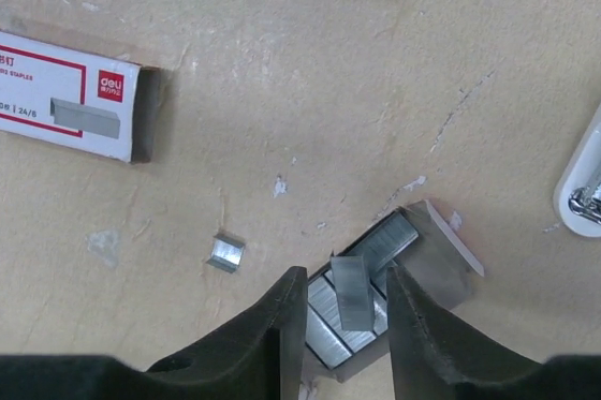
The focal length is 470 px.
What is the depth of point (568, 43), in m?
0.163
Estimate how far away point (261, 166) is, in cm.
18.7
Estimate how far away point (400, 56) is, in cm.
17.1
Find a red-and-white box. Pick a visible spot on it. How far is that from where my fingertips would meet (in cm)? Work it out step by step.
Where the fingertips would meet: at (346, 276), depth ≈ 15.0 cm
Red-and-white box: at (66, 97), depth ≈ 17.3 cm
Forward = object depth − fingertip depth = 17.3 − 15.0 = 2.3 cm
Right of the fingertips ≈ -10.5 cm
Down from the fingertips ≈ -6.5 cm
Total distance = √(forward² + right² + down²) = √(2.3² + (-10.5)² + (-6.5)²) = 12.6 cm
